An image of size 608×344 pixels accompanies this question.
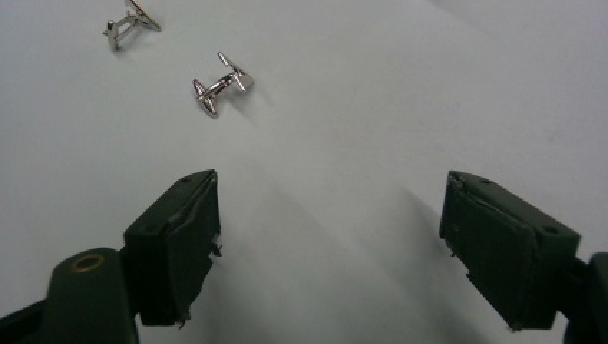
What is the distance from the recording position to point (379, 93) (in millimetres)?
136

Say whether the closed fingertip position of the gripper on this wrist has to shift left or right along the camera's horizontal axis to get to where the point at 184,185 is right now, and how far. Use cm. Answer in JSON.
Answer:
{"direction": "left", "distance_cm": 4.1}

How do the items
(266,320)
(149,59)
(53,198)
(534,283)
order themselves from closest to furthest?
(534,283)
(266,320)
(53,198)
(149,59)

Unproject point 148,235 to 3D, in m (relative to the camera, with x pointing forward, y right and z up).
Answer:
(0.062, -0.031, -0.013)

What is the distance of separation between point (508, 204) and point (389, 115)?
0.069m

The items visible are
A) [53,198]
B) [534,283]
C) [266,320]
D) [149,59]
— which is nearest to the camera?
[534,283]

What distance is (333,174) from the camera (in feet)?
0.403

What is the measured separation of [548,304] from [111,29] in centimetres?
18.5

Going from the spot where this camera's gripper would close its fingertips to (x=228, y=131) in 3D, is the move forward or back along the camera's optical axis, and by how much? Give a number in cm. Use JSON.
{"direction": "forward", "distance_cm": 2.1}

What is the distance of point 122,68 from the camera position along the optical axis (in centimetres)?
15.0

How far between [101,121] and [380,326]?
142mm

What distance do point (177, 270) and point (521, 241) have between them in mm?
72

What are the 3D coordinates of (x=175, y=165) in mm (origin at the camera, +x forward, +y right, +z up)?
(128, -53, 3)

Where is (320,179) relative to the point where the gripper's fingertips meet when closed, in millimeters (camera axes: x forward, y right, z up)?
(10, -2, 3)

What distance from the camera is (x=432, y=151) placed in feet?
0.407

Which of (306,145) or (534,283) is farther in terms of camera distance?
(306,145)

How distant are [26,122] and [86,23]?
61 mm

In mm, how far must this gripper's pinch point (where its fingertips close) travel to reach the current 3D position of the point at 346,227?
16

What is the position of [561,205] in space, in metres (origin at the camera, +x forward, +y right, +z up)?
(0.113, 0.094, -0.012)

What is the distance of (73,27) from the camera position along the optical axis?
0.531 feet

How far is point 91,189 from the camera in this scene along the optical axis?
126mm

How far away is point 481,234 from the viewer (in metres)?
0.075

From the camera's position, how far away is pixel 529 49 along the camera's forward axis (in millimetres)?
141

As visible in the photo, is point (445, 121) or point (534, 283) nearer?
point (534, 283)

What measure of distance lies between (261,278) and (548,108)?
0.134 m

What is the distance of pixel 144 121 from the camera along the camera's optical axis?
5.41 inches
